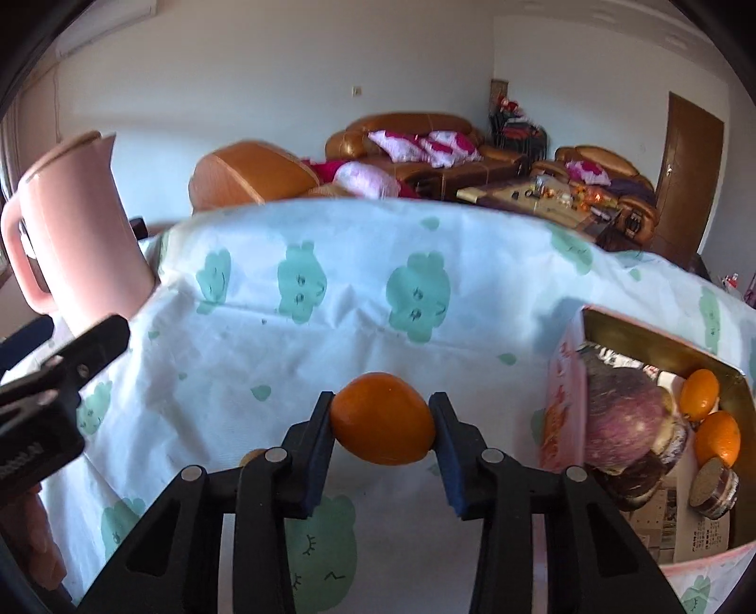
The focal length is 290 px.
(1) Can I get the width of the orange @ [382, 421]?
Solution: Something like 0.04 metres.
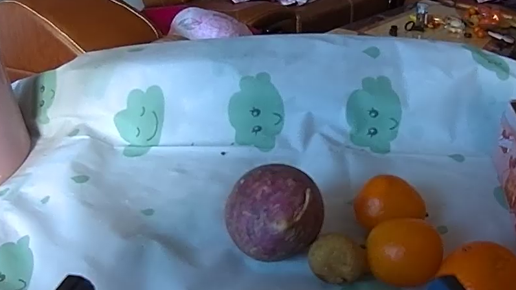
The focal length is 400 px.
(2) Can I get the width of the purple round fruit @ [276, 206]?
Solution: Something like 0.05 metres.
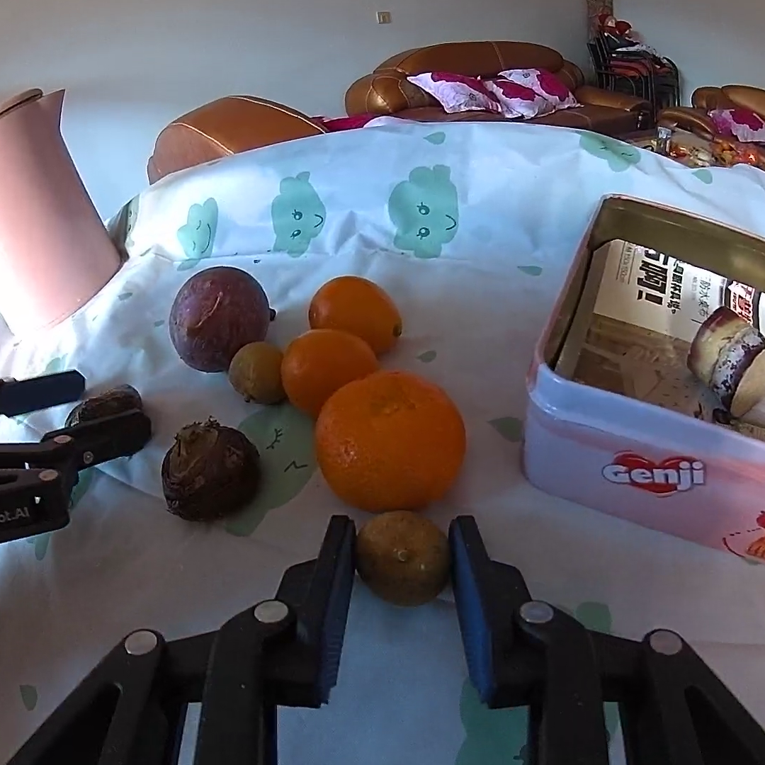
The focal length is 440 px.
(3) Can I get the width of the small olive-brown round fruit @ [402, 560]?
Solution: Something like 0.02 metres.
